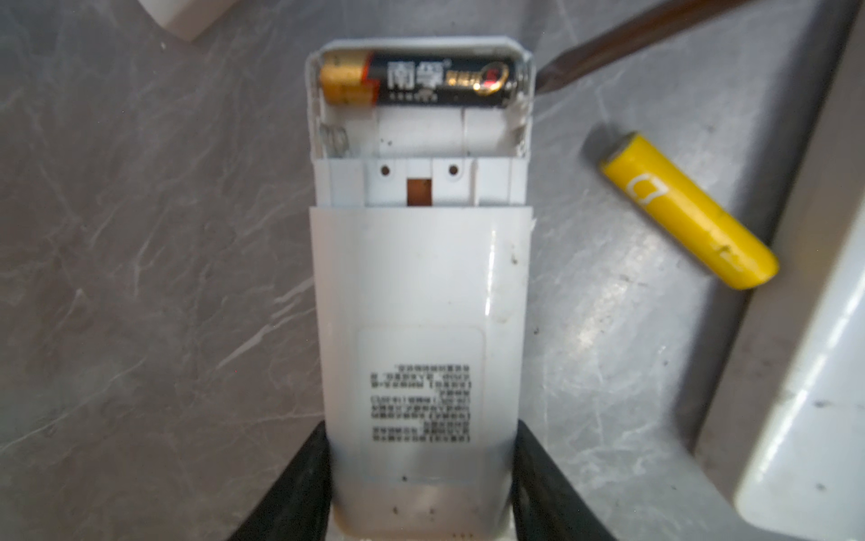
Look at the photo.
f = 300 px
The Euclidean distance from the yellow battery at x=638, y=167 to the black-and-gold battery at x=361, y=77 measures 6.4 centimetres.
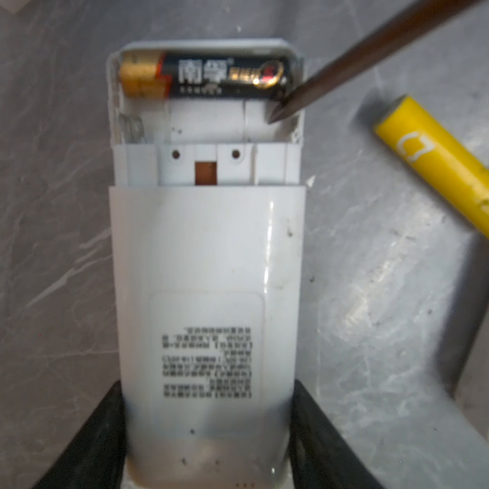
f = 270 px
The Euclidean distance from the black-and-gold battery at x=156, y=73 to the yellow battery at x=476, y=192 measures 8.4 centimetres.
